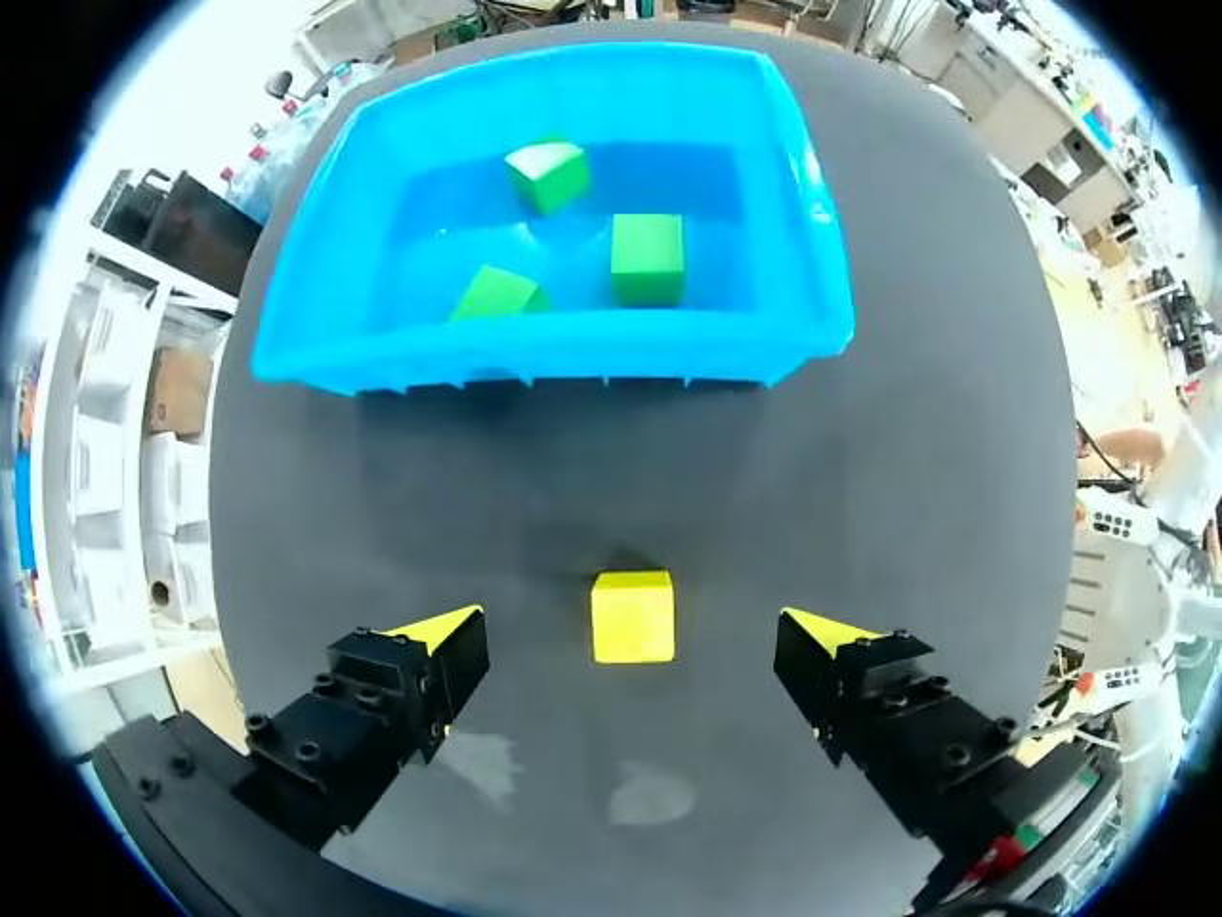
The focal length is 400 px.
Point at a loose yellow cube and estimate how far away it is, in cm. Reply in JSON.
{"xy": [631, 616], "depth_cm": 14.0}
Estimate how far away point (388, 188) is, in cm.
16.5
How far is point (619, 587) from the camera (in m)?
0.143
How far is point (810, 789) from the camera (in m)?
0.161
